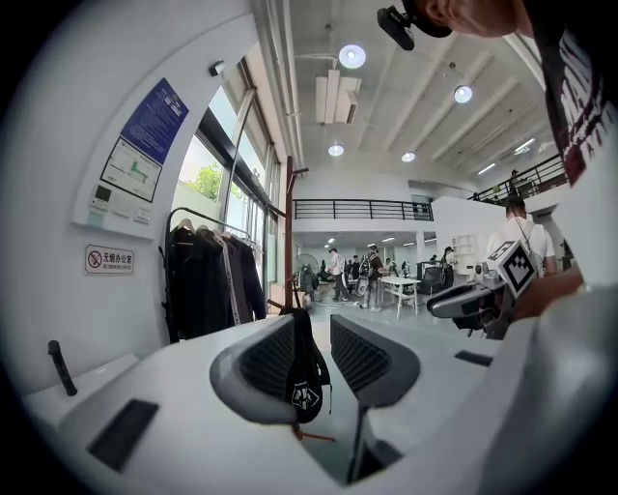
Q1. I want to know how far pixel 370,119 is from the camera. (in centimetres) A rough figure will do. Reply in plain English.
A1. From where the picture was taken, pixel 370,119 is about 344 cm away.

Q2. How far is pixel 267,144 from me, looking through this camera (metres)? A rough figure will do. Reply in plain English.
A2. The estimated depth of pixel 267,144 from the camera is 3.44 m.

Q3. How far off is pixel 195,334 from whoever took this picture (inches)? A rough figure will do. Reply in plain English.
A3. From where the picture was taken, pixel 195,334 is about 24 in away.

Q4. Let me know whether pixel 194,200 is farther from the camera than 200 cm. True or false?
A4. false

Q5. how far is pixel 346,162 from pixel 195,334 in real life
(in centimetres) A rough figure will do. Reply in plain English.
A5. Measured in 3D, the distance from pixel 195,334 to pixel 346,162 is 614 cm.

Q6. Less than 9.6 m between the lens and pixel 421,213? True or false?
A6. true

